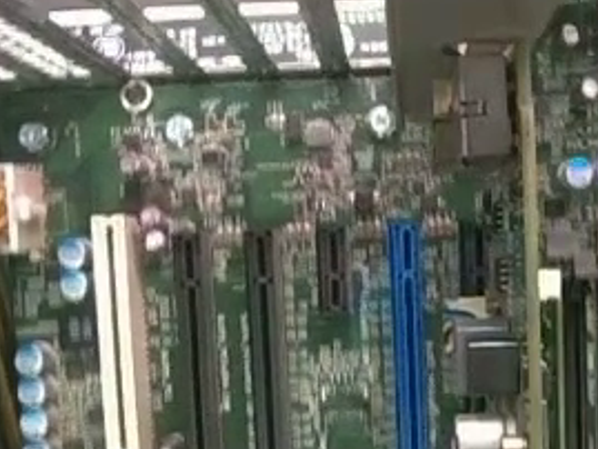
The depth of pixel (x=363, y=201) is 10 inches.
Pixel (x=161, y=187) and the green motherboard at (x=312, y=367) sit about 3 inches from each other.
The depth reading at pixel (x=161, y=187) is 10 inches.
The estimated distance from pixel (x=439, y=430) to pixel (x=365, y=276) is 2 inches.
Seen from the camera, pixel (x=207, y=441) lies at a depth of 10 inches.
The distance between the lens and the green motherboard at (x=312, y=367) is 10 inches.
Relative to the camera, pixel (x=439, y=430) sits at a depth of 10 inches.
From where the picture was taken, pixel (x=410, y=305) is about 10 inches away.
